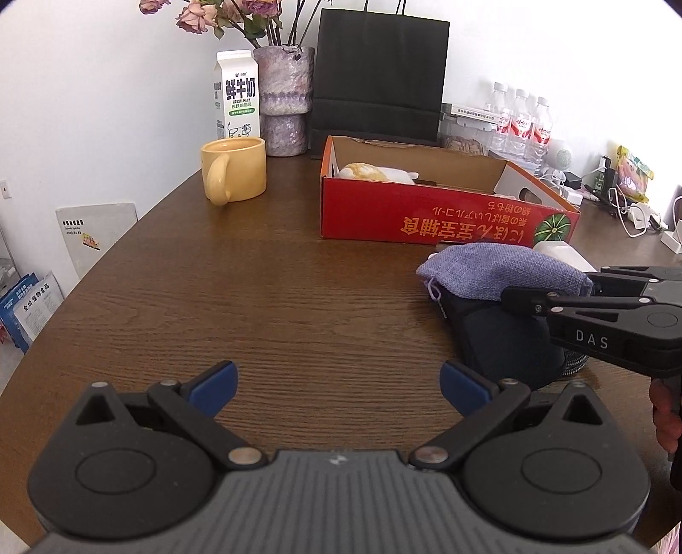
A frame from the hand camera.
Depth estimate for pixel <552, 74>, please. Give it in meters.
Answer: approx. 0.530 meters
Pixel <565, 229> is how far from the camera? Give it in meters.
Answer: approx. 0.324 meters
How far does the camera sit from pixel <318, 261>? Give it in meters.
Answer: approx. 0.310 meters
Need the closer of pixel <244, 41> and pixel <213, 166> to the camera.
Answer: pixel <213, 166>
Distance from camera: which is greater, pixel <315, 155> or pixel <328, 393>?
Answer: pixel <315, 155>
